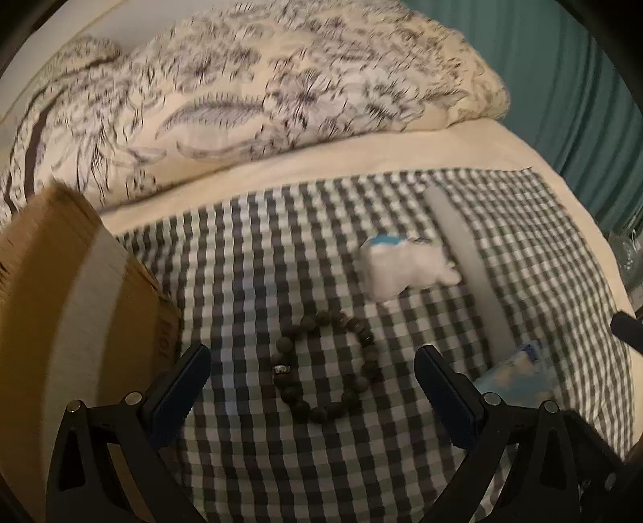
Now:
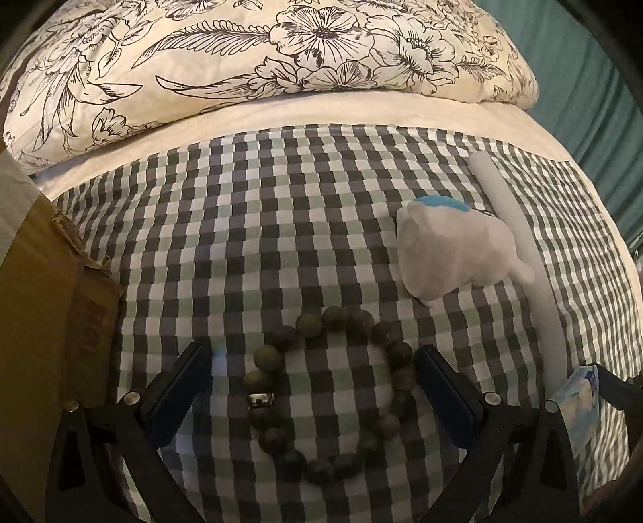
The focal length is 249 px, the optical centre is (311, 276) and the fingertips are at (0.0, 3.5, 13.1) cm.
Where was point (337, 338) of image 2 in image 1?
[327, 330]
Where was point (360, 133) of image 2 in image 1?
[339, 186]
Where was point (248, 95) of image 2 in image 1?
[252, 156]
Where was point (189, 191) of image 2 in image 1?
[220, 241]
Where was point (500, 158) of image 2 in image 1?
[455, 184]
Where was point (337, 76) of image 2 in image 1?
[320, 133]
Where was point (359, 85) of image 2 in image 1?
[339, 136]
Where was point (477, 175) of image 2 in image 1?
[429, 206]
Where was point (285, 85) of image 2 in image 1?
[280, 146]
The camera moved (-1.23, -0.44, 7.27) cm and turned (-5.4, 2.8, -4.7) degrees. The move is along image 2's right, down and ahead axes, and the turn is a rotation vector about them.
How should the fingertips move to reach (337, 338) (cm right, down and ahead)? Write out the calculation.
Same point in image 1: (327, 330)
Lens distortion: small
Corrected for the turn = (327, 330) rotated by (5.4, -2.8, 4.7) degrees = (311, 306)
Shift in y = 306 − 338 = -32 px
Pixels from centre = 306 − 276 = 30 px
Depth = (focal length × move down − pixels from centre × move ahead) ÷ shift = (249 × (-0.44) − 30 × 7.27) ÷ (-32) = (-109.56 − 218.1) ÷ (-32) = -327.66 ÷ (-32) = 10.2 cm
Right of the camera = (x − centre x) × depth ÷ focal length = (337 − 311) × 10.2 ÷ 249 = 1.1 cm
Down from the camera = (y − centre y) × depth ÷ focal length = (338 − 276) × 10.2 ÷ 249 = 2.5 cm
Offset = (right, down, depth) − fingertips = (1.1, 2.5, 10.2) − (0.0, 3.5, 13.1) = (1.1, -1.0, -2.9) cm
Between the fingers? maybe
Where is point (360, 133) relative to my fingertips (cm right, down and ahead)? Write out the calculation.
Same point in image 1: (339, 186)
Lens distortion: too large to triangulate
Depth by eye ≈ 16.8 cm
Right of the camera ≈ 3.8 cm
Down from the camera ≈ -11.1 cm
Offset = (right, down, depth) − fingertips = (3.8, -11.1, 16.8) − (0.0, 3.5, 13.1) = (3.8, -14.6, 3.7) cm
Between the fingers? no
